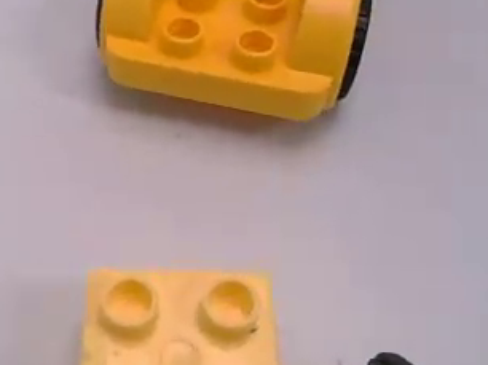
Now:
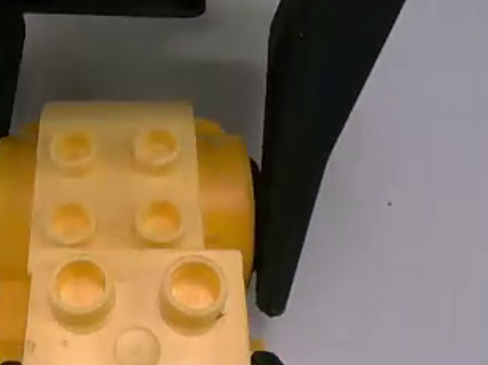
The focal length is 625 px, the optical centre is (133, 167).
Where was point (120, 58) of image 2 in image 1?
out of view
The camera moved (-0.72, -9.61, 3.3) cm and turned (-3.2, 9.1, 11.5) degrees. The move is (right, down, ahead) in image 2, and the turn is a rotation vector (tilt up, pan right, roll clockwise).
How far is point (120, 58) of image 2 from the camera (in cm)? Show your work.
Same point in image 1: out of view, so can't triangulate
Depth by eye ≈ 18.8 cm
